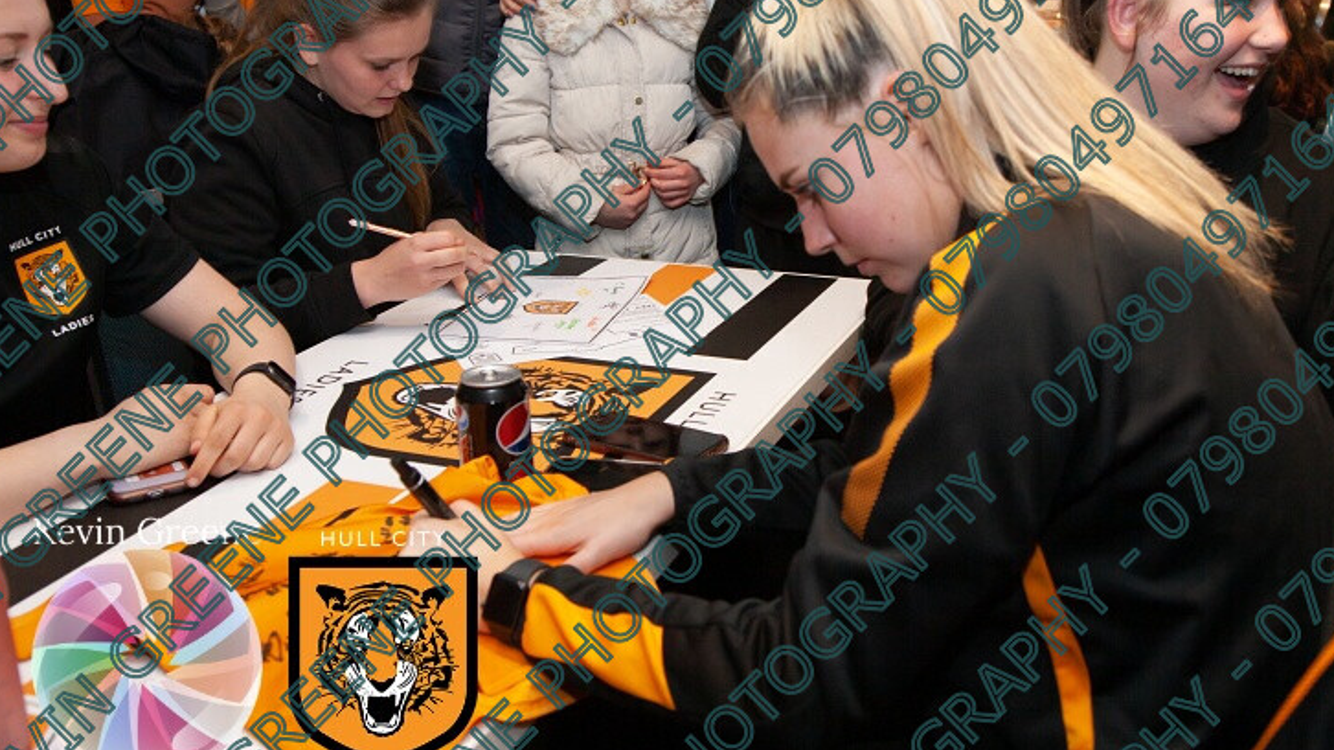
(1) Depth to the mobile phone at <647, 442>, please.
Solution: Approx. 147.7 centimetres.
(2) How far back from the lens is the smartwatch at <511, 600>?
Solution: Approx. 119.8 centimetres.
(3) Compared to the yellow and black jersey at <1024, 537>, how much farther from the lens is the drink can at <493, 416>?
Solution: Approx. 31.1 centimetres.
